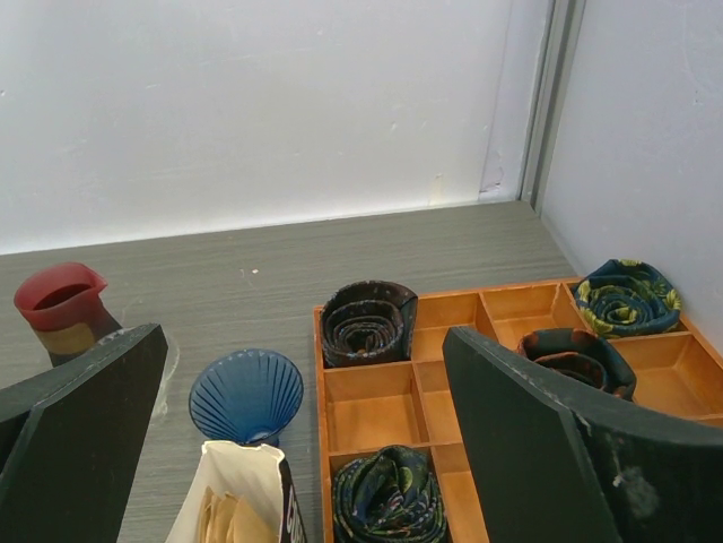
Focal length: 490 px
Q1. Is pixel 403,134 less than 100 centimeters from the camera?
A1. Yep.

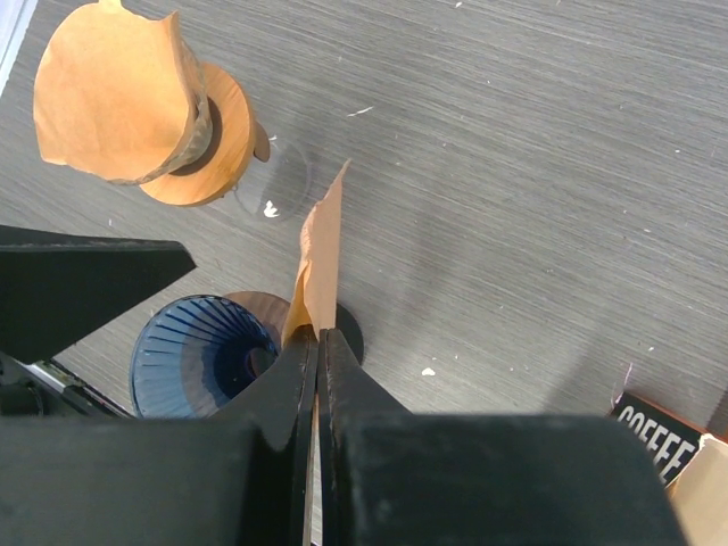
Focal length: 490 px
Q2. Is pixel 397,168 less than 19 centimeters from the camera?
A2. Nope.

